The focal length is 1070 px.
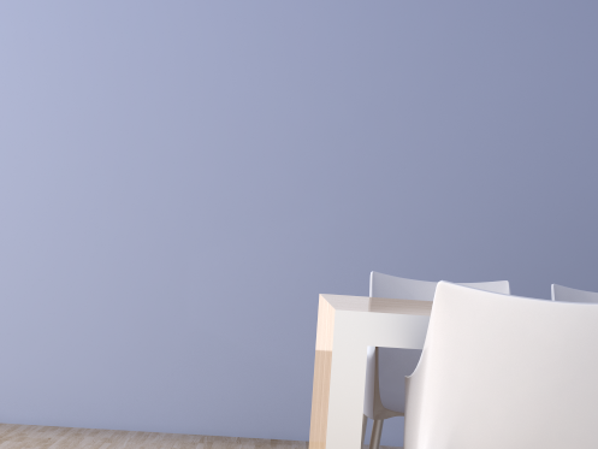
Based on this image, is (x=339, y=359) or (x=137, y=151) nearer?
(x=339, y=359)

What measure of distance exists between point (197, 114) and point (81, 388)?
132 centimetres

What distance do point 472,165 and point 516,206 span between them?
28 centimetres

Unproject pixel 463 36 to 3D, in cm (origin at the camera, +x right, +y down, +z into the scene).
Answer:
(74, -84, 484)

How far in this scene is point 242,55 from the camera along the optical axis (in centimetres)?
482

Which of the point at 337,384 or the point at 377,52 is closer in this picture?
the point at 337,384

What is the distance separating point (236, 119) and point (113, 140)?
1.80ft

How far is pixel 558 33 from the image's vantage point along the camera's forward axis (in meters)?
4.84

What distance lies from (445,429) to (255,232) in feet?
9.79

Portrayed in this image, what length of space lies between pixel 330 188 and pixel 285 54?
627mm

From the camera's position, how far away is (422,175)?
15.8 feet

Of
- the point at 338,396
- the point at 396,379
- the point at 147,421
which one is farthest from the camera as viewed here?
the point at 147,421

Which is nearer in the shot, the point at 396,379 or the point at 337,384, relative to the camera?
the point at 337,384

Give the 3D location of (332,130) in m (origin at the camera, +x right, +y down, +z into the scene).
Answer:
(0.15, -0.42, 4.82)

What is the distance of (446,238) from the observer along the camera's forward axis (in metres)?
4.81

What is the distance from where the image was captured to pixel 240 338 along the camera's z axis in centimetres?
478

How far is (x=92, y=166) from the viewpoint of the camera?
480 cm

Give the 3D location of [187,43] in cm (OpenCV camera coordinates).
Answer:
(-49, -80, 482)

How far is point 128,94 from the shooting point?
481 cm

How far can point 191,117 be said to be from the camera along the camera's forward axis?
15.8 feet

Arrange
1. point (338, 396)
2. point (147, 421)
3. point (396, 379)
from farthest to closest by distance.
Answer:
point (147, 421), point (396, 379), point (338, 396)

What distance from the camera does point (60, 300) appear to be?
4.78m

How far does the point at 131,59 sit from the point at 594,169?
2.14 m
